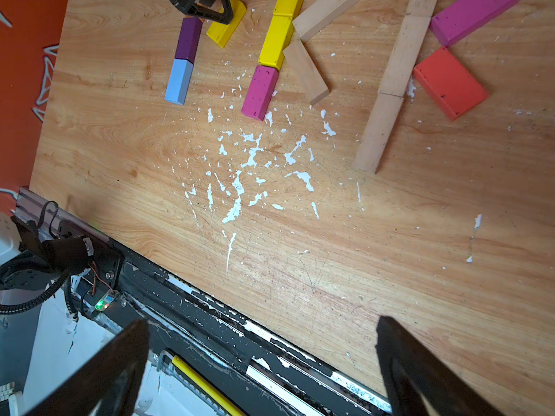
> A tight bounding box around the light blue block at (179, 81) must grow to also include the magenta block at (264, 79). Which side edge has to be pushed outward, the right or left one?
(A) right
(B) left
A
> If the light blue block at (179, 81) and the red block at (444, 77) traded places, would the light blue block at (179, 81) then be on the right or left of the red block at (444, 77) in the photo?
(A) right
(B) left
A
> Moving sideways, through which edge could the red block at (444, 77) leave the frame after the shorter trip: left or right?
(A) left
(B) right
B
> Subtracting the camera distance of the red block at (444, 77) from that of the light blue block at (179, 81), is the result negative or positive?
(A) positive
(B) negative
A
